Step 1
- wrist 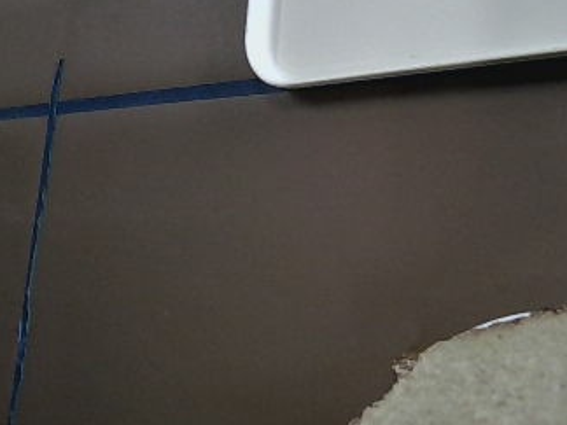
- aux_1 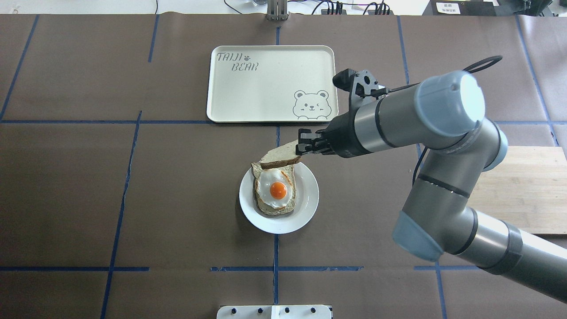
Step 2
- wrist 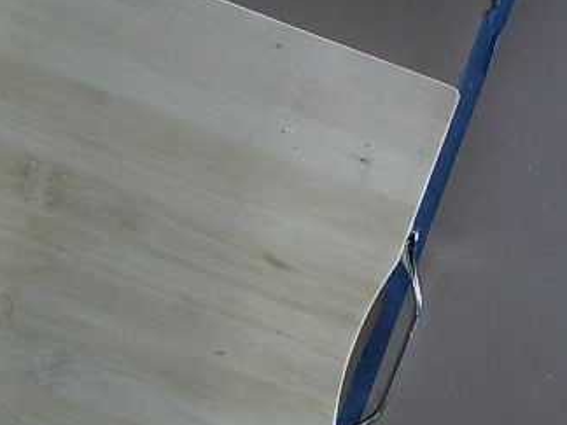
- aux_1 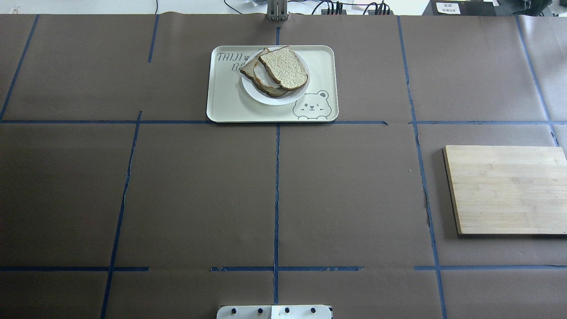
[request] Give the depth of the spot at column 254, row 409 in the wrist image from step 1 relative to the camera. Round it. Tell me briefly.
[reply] Somewhere near 45 centimetres.
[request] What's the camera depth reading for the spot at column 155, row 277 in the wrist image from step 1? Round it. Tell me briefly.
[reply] Approximately 51 centimetres.
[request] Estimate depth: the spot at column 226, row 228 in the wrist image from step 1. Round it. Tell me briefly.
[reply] Estimated at 48 centimetres.
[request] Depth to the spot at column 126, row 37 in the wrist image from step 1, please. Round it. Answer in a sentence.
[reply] That's 56 centimetres.
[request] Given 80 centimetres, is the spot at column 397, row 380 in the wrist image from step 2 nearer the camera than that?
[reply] Yes.
